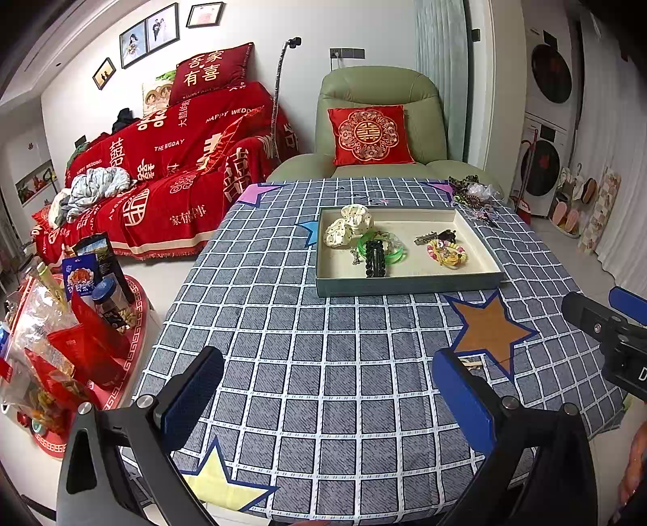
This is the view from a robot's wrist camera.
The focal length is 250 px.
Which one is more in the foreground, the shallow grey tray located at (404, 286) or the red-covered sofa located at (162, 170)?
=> the shallow grey tray
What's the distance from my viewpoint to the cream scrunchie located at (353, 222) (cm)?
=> about 39.8 cm
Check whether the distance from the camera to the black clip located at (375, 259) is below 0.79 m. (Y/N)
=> Y
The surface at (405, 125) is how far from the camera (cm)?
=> about 114.5 cm
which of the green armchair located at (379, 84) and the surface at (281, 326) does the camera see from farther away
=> the green armchair located at (379, 84)
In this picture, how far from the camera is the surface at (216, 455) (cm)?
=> about 18.7 cm
